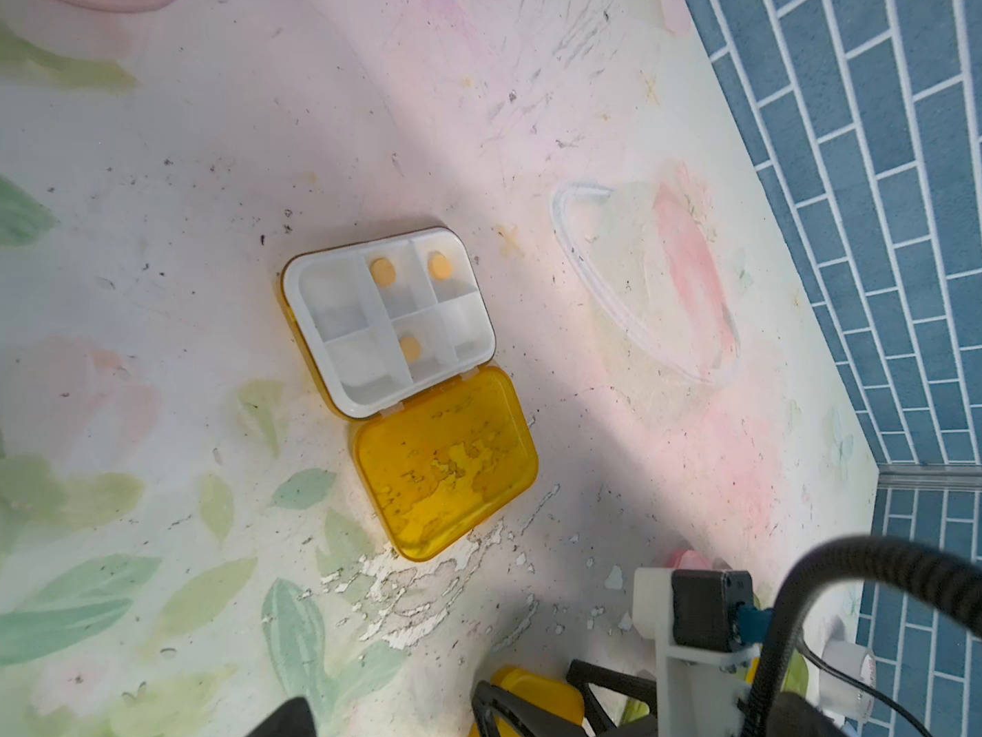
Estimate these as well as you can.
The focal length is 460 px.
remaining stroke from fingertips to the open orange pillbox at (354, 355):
13.7 centimeters
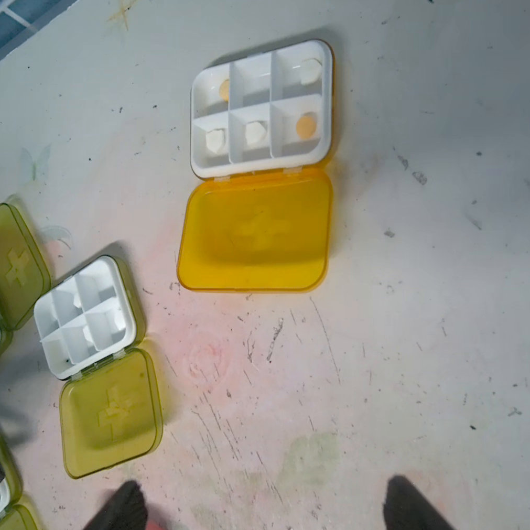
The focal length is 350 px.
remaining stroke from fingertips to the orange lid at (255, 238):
15.7 centimeters
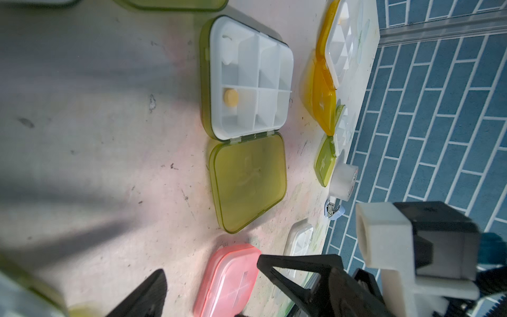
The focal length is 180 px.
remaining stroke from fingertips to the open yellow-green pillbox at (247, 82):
8.4 centimeters
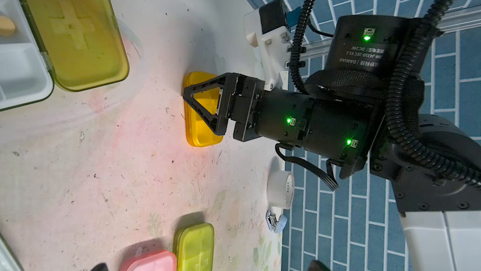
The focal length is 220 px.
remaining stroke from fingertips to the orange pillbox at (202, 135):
21.7 centimeters
